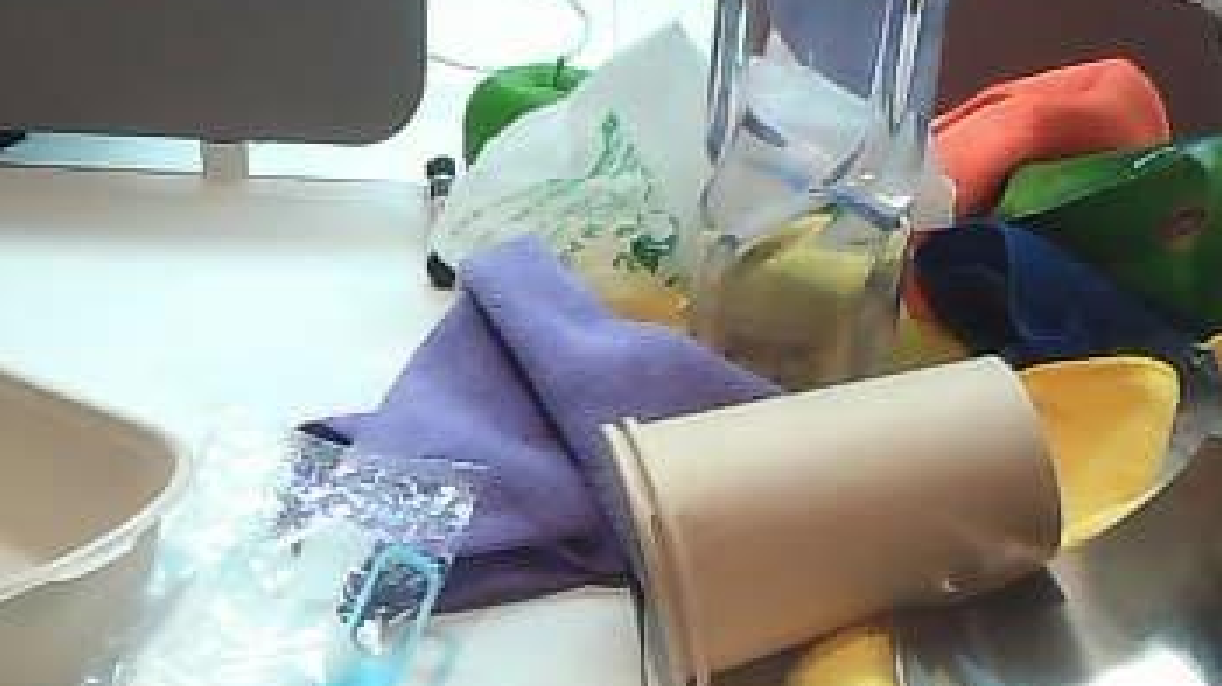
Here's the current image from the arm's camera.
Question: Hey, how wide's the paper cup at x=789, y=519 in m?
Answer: 0.057

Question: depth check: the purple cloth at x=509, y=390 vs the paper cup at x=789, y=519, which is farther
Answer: purple cloth

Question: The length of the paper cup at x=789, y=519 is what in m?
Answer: 0.101

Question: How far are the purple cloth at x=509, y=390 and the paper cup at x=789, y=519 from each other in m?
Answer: 0.127

